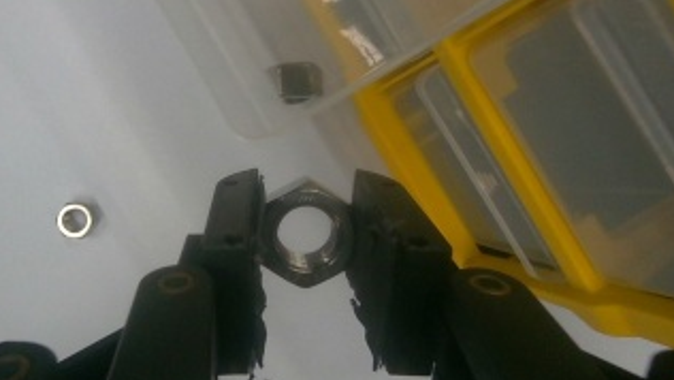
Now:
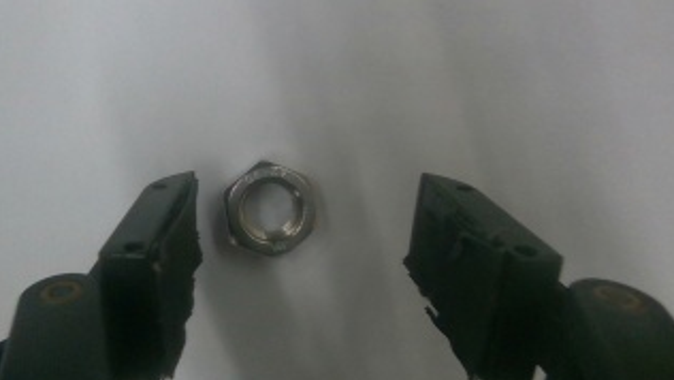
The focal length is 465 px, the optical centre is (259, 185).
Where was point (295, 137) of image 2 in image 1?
[87, 189]
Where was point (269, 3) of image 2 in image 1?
[62, 139]
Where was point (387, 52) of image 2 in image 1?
[115, 145]
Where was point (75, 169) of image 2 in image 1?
[1, 224]
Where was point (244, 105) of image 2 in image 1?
[62, 181]
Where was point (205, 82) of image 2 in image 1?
[44, 176]
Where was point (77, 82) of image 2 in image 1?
out of view
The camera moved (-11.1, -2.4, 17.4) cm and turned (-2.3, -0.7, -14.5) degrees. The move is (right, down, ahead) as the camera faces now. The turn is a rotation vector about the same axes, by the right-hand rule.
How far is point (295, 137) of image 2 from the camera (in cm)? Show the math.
In image 1: (87, 189)
Lens distortion: small
Without the rotation = (87, 189) rotated by (2.3, 0.7, 14.5) degrees = (100, 128)
Parallax in x = 100 - 295 = -195 px
Pixels from centre = 100 - 259 = -159 px
Depth = (focal length * move right - pixels from centre * move ahead) / parallax = (465 * (-11.1) - (-159) * 17.4) / (-195) = (-5161.5 - (-2766.6)) / (-195) = -2394.9 / (-195) = 12.3 cm
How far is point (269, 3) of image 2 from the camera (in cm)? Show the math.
In image 1: (62, 139)
Lens distortion: small
Without the rotation = (62, 139) rotated by (2.3, 0.7, 14.5) degrees = (87, 73)
Parallax in x = 87 - 269 = -182 px
Pixels from centre = 87 - 259 = -172 px
Depth = (focal length * move right - pixels from centre * move ahead) / parallax = (465 * (-11.1) - (-172) * 17.4) / (-182) = (-5161.5 - (-2992.8)) / (-182) = -2168.7 / (-182) = 11.9 cm
